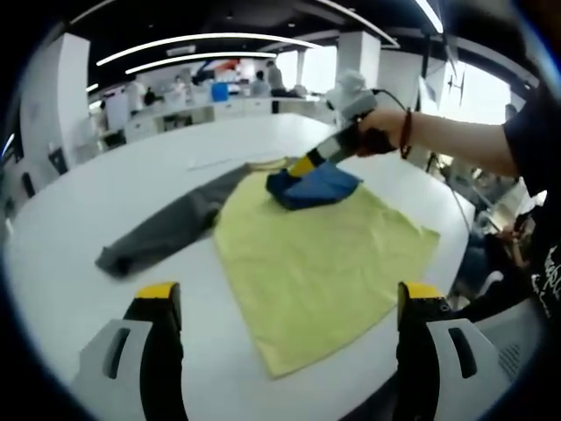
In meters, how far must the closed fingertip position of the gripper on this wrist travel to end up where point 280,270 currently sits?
0.11

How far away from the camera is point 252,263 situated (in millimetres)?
237

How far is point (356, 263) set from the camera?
0.24 m

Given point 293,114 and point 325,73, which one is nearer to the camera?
point 293,114

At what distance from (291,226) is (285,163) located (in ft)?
0.78

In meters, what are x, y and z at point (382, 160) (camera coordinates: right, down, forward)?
(0.342, -0.165, 0.592)

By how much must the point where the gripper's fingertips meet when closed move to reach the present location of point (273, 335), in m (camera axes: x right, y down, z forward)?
(-0.012, 0.086, 0.038)

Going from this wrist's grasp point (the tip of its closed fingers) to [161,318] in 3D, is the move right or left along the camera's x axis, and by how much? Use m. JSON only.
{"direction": "left", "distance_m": 0.056}

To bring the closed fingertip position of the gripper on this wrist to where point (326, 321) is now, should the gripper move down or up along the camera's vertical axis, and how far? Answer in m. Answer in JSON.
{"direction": "down", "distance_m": 0.078}

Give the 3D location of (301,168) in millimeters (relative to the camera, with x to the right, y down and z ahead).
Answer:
(23, -58, 284)

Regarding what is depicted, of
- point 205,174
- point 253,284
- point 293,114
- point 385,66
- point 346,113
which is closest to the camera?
point 253,284

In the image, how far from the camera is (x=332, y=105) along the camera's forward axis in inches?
9.82

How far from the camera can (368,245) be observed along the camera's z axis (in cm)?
27.1

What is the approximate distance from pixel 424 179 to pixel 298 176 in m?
0.50

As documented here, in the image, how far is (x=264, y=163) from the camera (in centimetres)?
47.5

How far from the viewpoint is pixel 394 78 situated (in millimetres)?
3282

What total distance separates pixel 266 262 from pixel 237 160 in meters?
0.35

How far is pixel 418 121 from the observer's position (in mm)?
196

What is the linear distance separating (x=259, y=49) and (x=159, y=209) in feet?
22.25

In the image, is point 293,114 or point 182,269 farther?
point 293,114

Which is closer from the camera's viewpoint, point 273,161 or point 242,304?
point 242,304

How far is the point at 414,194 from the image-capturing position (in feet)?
1.36

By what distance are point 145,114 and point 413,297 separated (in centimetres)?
281.5

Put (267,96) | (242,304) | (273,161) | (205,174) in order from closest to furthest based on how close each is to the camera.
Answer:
(242,304), (205,174), (273,161), (267,96)

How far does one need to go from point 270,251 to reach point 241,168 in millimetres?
262

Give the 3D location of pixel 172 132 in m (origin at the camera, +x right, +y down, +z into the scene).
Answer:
(-0.601, -0.387, 0.784)

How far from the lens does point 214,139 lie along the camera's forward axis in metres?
0.66
